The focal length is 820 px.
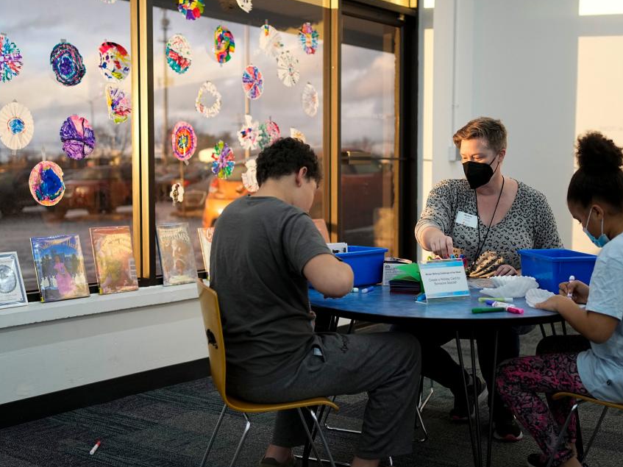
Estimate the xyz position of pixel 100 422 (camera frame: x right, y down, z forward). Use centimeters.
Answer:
(-104, 93, 402)

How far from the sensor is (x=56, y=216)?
4.32 metres

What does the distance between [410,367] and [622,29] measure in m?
4.64

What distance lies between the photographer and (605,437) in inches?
150

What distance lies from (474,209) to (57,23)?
233 cm

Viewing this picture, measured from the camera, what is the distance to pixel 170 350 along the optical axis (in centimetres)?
473

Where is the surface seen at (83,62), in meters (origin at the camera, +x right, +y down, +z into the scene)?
(-1.22, -0.92, 4.40)

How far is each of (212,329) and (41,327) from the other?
5.49ft

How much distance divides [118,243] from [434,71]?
340cm

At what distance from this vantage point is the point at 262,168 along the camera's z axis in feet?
9.64

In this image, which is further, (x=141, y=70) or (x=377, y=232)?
(x=377, y=232)

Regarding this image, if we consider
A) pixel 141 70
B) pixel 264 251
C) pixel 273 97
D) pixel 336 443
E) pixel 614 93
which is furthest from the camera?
pixel 614 93

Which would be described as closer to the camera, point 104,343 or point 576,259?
point 576,259

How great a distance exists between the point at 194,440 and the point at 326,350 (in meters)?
1.19

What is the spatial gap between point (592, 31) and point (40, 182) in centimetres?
461

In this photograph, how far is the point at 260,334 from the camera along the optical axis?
2801mm

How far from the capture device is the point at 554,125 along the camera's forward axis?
6.90 meters

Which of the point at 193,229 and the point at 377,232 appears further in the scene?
the point at 377,232

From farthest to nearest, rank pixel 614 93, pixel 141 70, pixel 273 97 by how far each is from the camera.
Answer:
pixel 614 93, pixel 273 97, pixel 141 70

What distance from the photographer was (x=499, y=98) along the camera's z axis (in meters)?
7.15

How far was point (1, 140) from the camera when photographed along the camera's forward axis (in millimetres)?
4050

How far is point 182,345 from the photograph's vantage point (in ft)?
15.8

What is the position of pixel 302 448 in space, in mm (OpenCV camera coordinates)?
(-40, 961, 3661)
